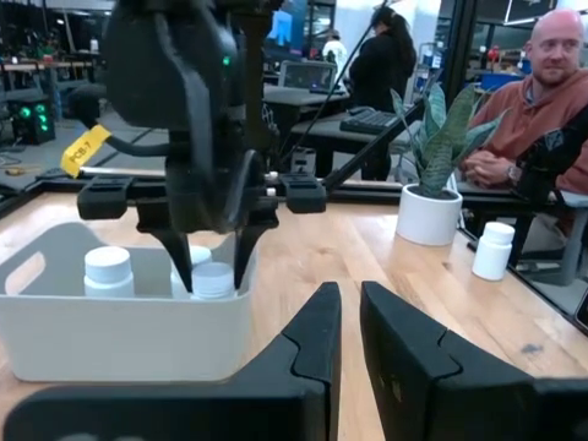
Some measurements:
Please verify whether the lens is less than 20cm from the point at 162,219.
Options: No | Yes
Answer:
No
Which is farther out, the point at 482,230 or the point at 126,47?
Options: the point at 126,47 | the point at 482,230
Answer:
the point at 482,230
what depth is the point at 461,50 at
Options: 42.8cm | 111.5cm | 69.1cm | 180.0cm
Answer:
69.1cm
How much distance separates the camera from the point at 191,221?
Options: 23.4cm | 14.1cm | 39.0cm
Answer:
23.4cm
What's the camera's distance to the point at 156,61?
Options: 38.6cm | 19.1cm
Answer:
19.1cm
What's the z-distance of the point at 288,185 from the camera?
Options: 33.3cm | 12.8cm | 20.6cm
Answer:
33.3cm
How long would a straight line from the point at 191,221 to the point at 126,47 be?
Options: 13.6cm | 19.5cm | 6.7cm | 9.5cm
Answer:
9.5cm
